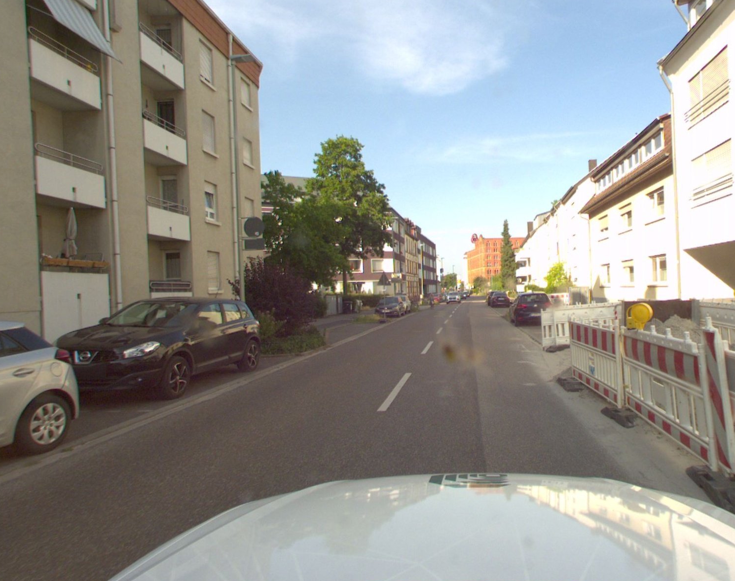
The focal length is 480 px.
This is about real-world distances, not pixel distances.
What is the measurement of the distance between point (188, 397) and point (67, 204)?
28.6 ft

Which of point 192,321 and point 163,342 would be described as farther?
point 192,321

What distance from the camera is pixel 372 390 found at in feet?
25.9

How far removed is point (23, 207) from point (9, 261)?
131 centimetres

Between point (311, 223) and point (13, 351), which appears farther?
point (311, 223)

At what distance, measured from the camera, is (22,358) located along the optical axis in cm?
573

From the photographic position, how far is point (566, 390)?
22.4 ft

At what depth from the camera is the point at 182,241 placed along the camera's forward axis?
63.3 ft

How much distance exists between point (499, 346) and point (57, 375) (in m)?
9.83

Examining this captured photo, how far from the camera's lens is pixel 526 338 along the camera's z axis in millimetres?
14711

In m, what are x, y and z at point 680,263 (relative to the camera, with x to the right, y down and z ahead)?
(11.41, -0.98, 15.53)

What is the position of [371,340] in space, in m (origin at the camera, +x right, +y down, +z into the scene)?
(0.30, 1.74, 17.23)

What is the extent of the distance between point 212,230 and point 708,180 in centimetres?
1841

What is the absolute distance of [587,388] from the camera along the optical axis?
6711 mm

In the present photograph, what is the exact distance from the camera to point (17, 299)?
12578 mm

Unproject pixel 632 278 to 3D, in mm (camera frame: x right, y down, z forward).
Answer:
(13366, -610, 21964)

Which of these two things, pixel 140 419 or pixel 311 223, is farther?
pixel 311 223

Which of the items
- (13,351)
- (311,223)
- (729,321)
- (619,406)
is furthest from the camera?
(311,223)

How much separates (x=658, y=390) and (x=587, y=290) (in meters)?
33.9

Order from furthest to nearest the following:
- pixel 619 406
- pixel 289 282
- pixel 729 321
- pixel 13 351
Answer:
pixel 289 282 > pixel 729 321 > pixel 13 351 > pixel 619 406

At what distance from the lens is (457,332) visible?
18.0 metres

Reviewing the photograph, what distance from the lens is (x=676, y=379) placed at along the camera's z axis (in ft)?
12.4

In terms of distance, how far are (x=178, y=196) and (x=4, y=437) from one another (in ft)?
49.7
